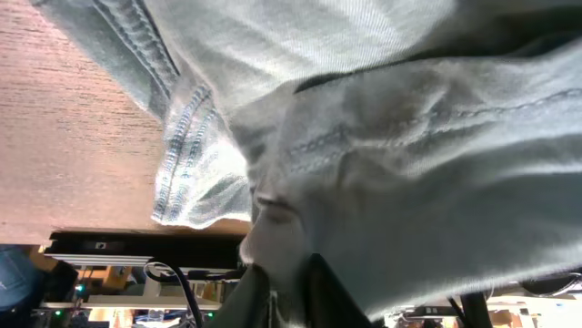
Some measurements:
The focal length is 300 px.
Q1. distance left right from fingers to the cloth at (382, 156) in metres? Answer in a sentence.
A1. Measured sideways from the fingers, the position of the cloth at (382, 156) is 0.038 metres right.

Q2. As viewed from the wrist camera, by how much is the cloth at (382, 156) above or below the gripper's line in metres? Answer in a sentence.
A2. Measured in the wrist cam image, the cloth at (382, 156)'s vertical distance from the end effector's aim line is 0.022 metres up.

Q3. Depth estimate for the cloth at (382, 156), please. Give it in metres. Answer in a sentence.
A3. The cloth at (382, 156) lies at roughly 0.122 metres from the camera.

